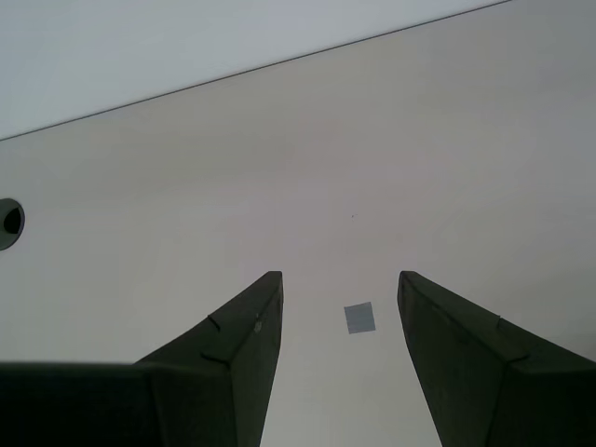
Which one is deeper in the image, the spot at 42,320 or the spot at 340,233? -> the spot at 42,320
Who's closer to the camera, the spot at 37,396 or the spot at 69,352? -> the spot at 37,396
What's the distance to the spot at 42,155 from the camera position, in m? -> about 0.447 metres
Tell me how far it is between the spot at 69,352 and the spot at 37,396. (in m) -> about 0.424 metres
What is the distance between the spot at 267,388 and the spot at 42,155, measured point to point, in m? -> about 0.497 metres
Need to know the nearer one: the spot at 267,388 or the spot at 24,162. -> the spot at 267,388
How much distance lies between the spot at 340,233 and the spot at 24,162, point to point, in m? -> about 0.409 metres
